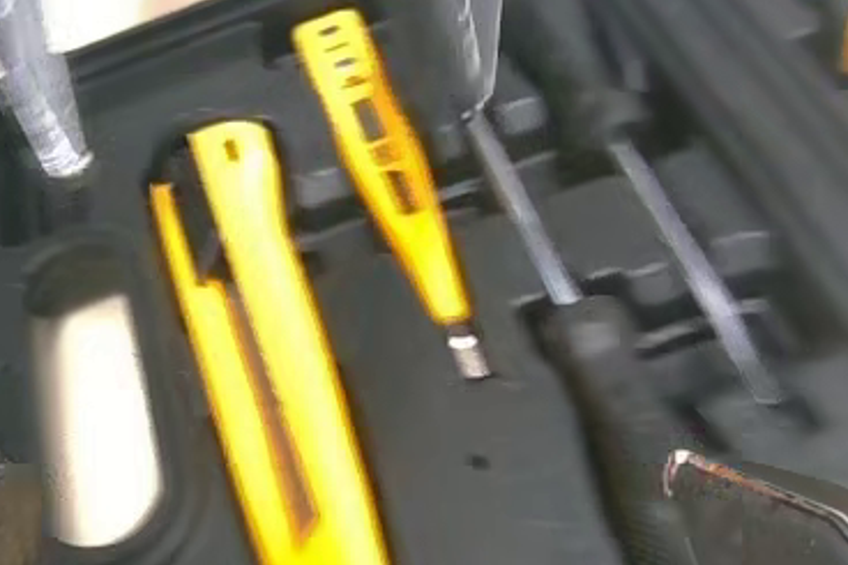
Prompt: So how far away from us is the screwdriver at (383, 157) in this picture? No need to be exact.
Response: around 23 centimetres

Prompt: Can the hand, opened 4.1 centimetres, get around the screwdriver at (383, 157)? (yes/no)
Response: yes

